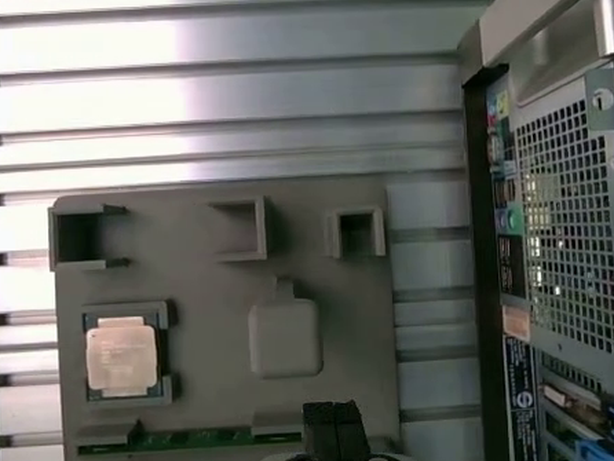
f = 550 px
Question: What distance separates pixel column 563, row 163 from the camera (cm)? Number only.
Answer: 26.0

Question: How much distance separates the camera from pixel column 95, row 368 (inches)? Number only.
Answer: 13.3

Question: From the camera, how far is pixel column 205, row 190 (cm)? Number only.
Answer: 35.7

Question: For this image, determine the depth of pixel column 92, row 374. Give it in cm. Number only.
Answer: 33.8

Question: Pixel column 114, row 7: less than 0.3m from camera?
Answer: no

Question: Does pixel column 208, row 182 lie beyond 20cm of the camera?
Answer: yes

